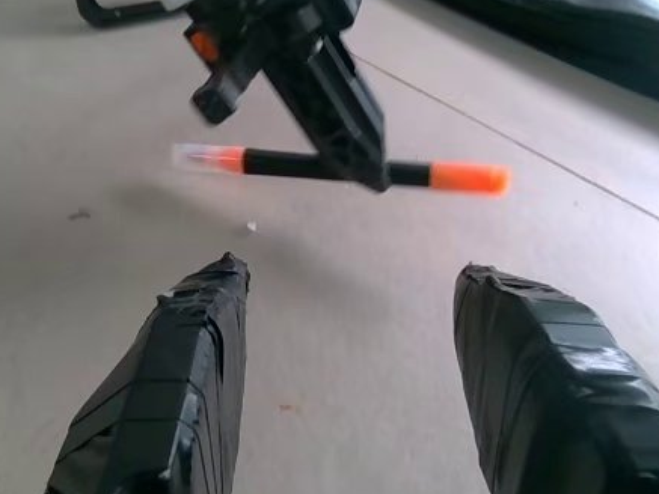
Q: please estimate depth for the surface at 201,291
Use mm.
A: Its depth is about 82 mm.
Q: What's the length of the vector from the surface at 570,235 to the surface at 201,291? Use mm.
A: 247 mm
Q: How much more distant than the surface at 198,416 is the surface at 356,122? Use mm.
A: About 152 mm further away.
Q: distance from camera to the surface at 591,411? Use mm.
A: About 62 mm.
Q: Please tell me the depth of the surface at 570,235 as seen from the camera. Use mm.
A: It's roughly 290 mm from the lens.
